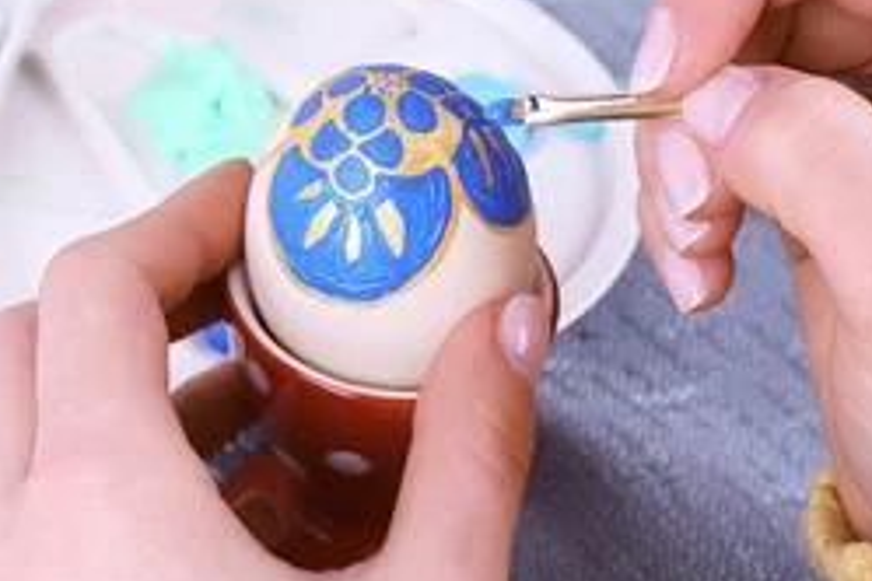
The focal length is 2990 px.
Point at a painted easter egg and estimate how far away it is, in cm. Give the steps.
Pixel: (386, 225)
Edges: (320, 369), (450, 82)
Size in the image = √((450 − 320)² + (369 − 82)²) = 315 px
Real size ≈ 5.0 cm
Depth = focal length × real size ÷ size in the image = 2990 × 5.0 ÷ 315 = 47.5 cm
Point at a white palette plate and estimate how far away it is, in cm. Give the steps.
Pixel: (278, 33)
Edges: (5, 110), (565, 33)
Size in the image = √((565 − 5)² + (110 − 33)²) = 565 px
Real size ≈ 11.7 cm
Depth = focal length × real size ÷ size in the image = 2990 × 11.7 ÷ 565 = 61.9 cm
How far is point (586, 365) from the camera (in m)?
0.564
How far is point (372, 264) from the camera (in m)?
0.473
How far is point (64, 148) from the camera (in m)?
0.591
